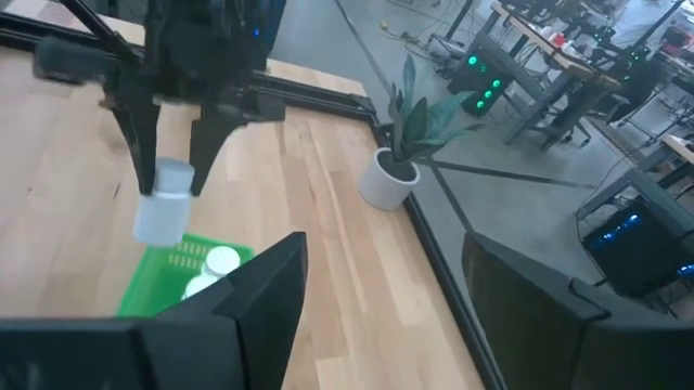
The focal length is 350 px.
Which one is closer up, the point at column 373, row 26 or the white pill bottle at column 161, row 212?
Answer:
The white pill bottle at column 161, row 212
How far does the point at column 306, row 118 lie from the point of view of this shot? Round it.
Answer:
0.8 m
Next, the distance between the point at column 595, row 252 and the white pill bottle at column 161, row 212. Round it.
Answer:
3.1 m
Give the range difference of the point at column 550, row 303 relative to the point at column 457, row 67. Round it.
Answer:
-3.7 m
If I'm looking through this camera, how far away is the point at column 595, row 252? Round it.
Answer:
2.6 m
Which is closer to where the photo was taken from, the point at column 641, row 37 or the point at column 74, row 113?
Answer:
The point at column 74, row 113
